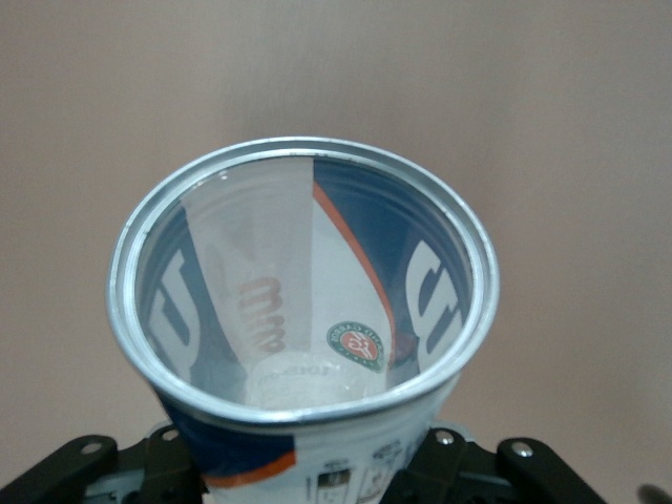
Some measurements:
- Check whether the distance from the camera to the surface at 81,35 is below 30 inches. True or false?
= true
- Which is closer: the surface at 116,404, the surface at 248,378?
= surface at 248,378
- Is it the surface at 541,484 or the surface at 574,105 that's closer to the camera?
= surface at 541,484
- depth from camera for the surface at 218,401
(Unit: inches)
= 2.6
- Taking 1 inch as the threshold, is the surface at 369,419 beyond it from the camera? True or false?
= true
